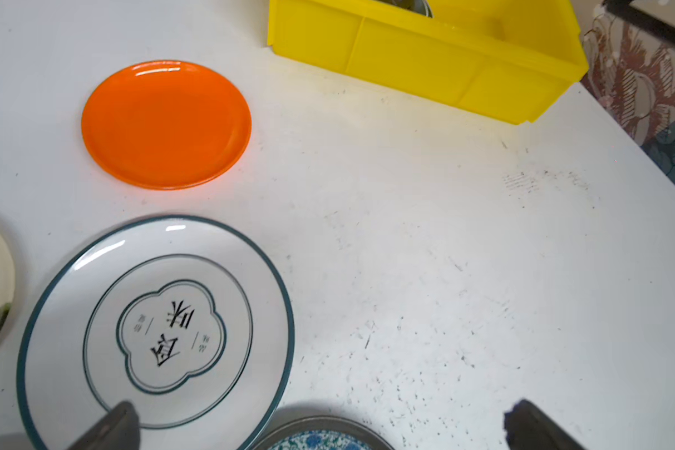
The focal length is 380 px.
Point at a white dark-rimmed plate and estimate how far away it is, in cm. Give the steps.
Location: (162, 322)
Edge pixels: (40, 298), (275, 406)
Size in the image = sqrt((275 - 40)**2 + (406 - 298)**2) = 259 px
Actual size ~ 18.0 cm
Distance from the camera = focal length * actual size / size in the image = 380 * 18.0 / 259 = 26.4 cm
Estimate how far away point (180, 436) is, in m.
0.252
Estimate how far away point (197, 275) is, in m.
0.308
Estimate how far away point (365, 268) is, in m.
0.346
